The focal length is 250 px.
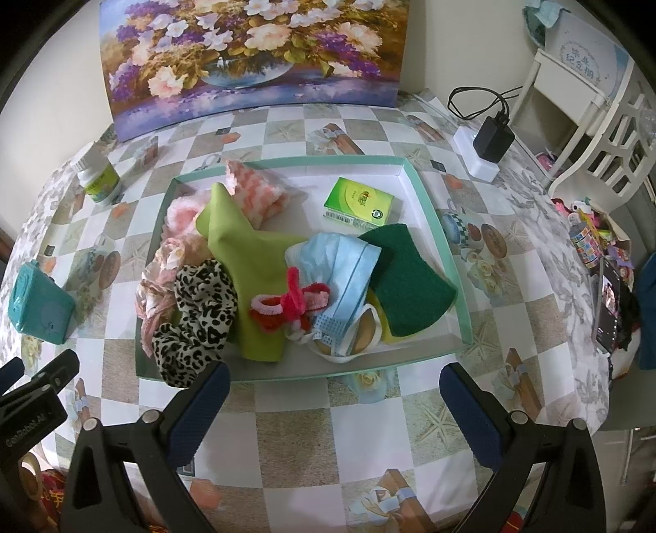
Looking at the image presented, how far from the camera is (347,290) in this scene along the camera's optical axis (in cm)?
18.1

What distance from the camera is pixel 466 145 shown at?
32.6 centimetres

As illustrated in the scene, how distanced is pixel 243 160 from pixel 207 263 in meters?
0.203

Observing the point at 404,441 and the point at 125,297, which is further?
the point at 125,297

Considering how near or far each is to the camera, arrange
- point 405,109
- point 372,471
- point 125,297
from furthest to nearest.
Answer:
point 405,109, point 125,297, point 372,471

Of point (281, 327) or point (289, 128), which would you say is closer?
point (281, 327)

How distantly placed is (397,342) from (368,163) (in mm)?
209

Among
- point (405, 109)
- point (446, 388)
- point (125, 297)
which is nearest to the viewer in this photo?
point (446, 388)

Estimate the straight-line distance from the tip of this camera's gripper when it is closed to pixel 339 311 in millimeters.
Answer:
54

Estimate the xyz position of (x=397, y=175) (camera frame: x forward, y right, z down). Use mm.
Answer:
(288, 81, -143)

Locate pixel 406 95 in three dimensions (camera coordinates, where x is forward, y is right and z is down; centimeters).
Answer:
(41.8, 16.3, -42.6)

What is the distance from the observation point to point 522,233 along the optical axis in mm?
277

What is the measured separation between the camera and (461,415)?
0.081 m

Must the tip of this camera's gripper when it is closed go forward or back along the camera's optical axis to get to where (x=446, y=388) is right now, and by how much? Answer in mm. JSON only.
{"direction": "back", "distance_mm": 32}

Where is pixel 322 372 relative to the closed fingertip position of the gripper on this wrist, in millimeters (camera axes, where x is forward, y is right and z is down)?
(66, -9, 31)

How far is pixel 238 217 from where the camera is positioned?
6.99 inches

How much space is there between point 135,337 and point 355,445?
0.205 m

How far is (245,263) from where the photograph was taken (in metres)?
0.176

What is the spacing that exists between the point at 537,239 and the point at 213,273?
41.8cm

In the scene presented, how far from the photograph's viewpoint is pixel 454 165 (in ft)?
1.058

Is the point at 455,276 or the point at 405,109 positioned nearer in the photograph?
the point at 455,276

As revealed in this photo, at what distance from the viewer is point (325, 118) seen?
34.0 cm

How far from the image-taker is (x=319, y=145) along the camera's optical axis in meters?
0.309

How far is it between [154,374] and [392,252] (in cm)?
23.9

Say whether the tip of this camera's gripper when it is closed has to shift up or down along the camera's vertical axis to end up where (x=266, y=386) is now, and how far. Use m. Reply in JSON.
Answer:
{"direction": "down", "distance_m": 0.043}

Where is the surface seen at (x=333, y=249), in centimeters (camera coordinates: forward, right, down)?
(19.4, 0.1, -3.1)

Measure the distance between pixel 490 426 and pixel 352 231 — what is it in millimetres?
219
